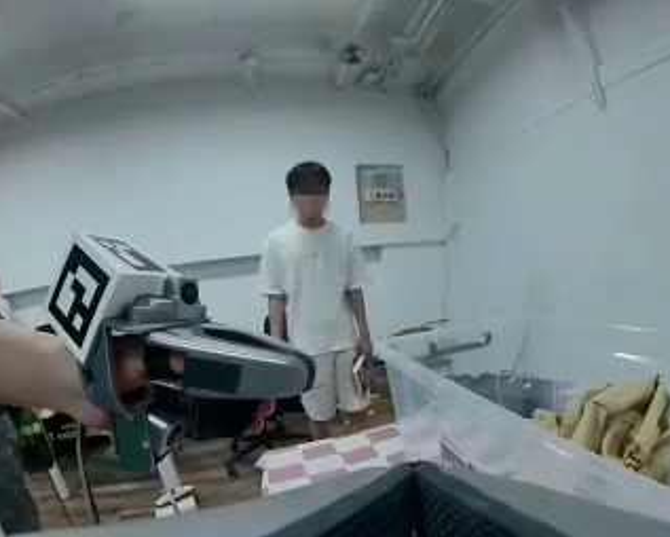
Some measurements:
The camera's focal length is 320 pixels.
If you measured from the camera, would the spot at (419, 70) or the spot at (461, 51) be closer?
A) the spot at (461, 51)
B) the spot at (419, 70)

A

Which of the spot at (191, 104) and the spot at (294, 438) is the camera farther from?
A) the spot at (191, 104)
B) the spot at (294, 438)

A

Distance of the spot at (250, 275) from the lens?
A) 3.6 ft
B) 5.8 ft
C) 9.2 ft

C

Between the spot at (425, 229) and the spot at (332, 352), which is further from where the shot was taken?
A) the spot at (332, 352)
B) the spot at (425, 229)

B

